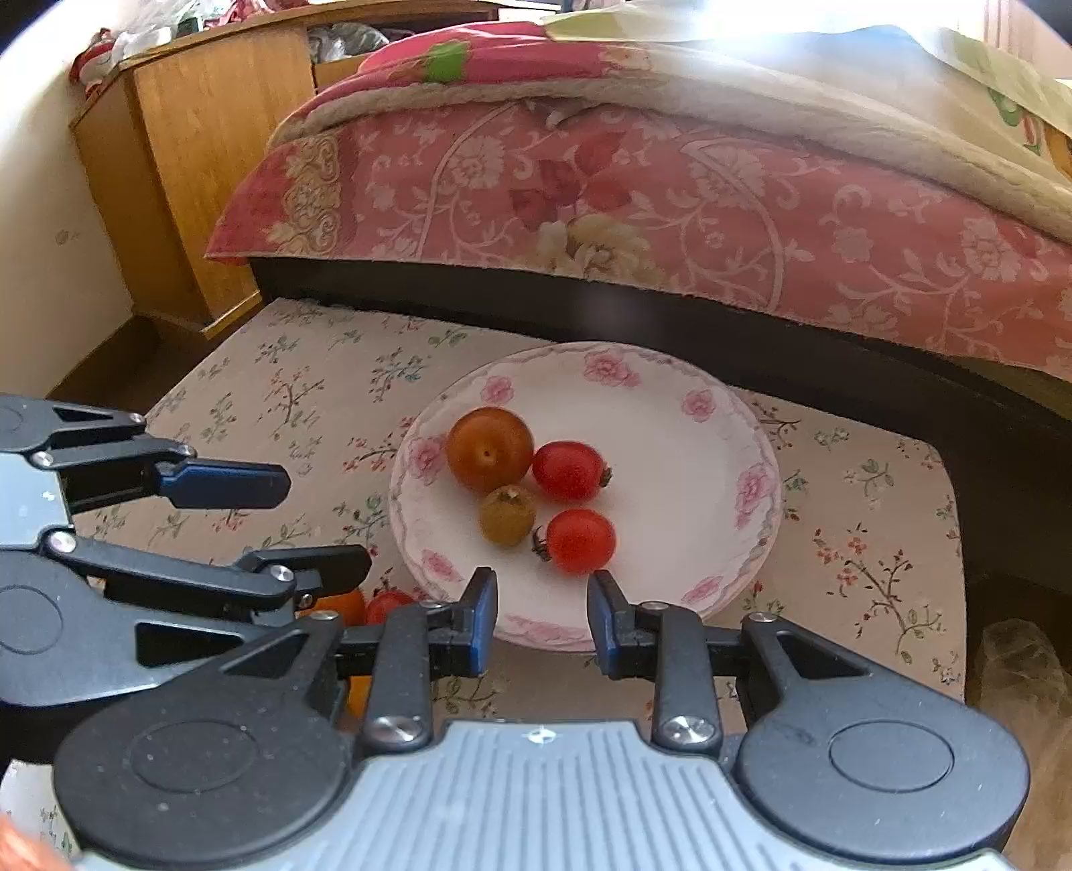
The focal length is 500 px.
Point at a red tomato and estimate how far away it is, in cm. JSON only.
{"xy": [571, 470], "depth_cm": 22.8}
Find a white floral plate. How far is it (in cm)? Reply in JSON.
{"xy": [690, 500], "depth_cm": 23.4}
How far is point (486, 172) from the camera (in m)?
0.289
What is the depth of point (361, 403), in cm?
31.7
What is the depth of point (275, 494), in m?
0.172
